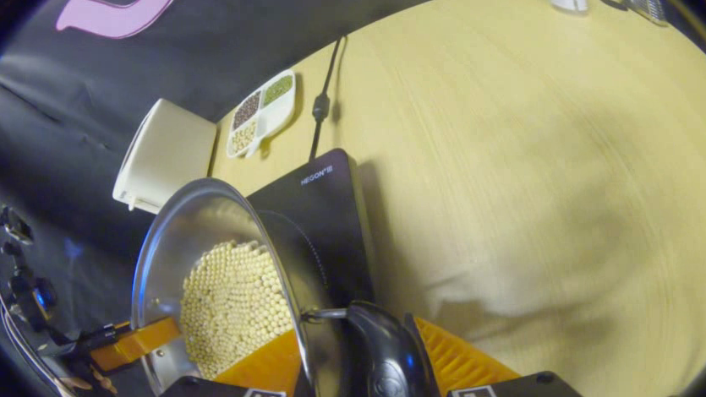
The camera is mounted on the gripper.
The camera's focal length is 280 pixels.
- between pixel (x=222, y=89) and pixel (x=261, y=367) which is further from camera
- Pixel (x=222, y=89) is the farther one.
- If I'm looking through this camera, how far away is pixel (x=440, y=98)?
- 10.2 inches.
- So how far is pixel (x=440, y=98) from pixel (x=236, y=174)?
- My estimate is 13.0 inches.
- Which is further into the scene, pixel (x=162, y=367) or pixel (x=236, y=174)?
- My answer is pixel (x=236, y=174).
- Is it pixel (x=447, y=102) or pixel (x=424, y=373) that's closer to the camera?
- Pixel (x=424, y=373) is nearer the lens.
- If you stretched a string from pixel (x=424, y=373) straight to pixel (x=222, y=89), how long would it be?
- Straight line: 23.6 inches.
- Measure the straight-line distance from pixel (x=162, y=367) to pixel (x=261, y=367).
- My estimate is 9.9 inches.
